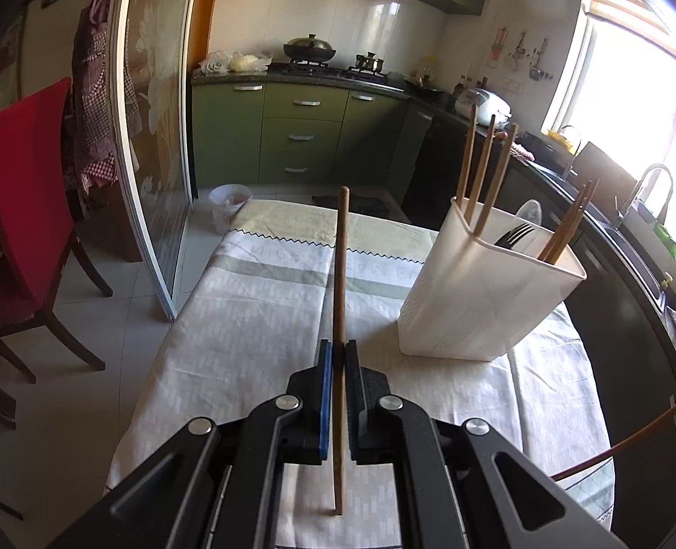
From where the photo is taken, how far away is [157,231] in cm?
84.5

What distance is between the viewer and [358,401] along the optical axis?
8.2 cm

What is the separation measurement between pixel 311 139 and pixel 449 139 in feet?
2.62

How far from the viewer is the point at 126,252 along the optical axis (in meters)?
1.09

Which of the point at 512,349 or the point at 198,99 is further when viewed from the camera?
the point at 198,99

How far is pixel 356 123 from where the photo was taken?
1.51 m

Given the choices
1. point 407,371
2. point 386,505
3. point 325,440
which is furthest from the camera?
point 407,371

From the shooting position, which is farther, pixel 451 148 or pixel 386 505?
pixel 451 148

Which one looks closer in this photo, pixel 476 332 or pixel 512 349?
pixel 476 332

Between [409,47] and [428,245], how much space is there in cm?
213.9

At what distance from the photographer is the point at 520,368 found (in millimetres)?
285

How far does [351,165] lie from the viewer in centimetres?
174.4

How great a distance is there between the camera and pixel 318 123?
145.2 cm

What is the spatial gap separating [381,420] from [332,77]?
5.568ft

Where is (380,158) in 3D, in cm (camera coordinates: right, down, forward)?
(28.7, -78.1, 174.4)

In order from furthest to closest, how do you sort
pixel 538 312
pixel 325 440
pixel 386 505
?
pixel 538 312, pixel 386 505, pixel 325 440

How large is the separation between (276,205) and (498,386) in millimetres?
406

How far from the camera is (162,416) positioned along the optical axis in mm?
183

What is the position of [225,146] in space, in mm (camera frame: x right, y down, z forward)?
(-650, -747, 1390)

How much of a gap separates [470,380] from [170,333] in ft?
1.07

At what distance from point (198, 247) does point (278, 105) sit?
0.89 m

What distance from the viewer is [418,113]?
1.39 metres

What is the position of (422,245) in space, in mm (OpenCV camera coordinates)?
(132, -46, 422)
